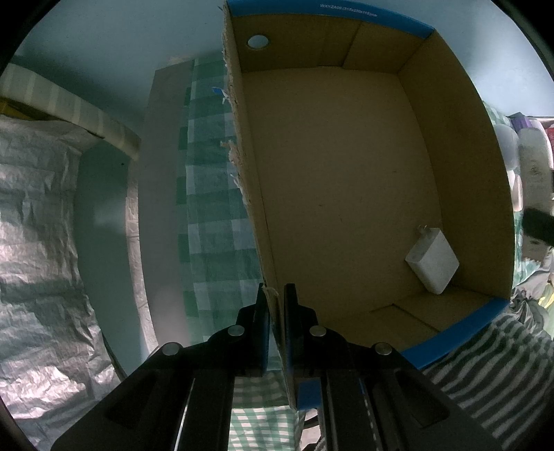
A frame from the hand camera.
Input: Say the depth of point x=344, y=232.
A: 193 mm
B: 96 mm
Output: A: 193 mm
Input: Which object, point x=329, y=142 or point x=119, y=263, has more distance to the camera?
A: point x=329, y=142
B: point x=119, y=263
Output: B: point x=119, y=263
Input: Camera distance of point x=162, y=229?
A: 139 mm
B: 282 mm
C: 198 mm
D: 98 mm
Output: C: 198 mm
Input: What distance separates point x=208, y=94 from the camera?
A: 198 mm
B: 70 mm
C: 118 mm
D: 333 mm
Output: A: 198 mm
Input: What is the true 3D distance from point x=119, y=263 to point x=162, y=229?
A: 94 mm
B: 336 mm
C: 177 mm
D: 49 mm
Output: B: 336 mm
Input: From the camera, how far is point x=166, y=339?
A: 1426 mm
B: 384 mm
C: 199 mm
D: 740 mm
Output: C: 199 mm
Input: Camera distance of point x=177, y=150?
A: 77 mm
B: 123 mm
C: 198 mm
D: 48 mm
Output: C: 198 mm
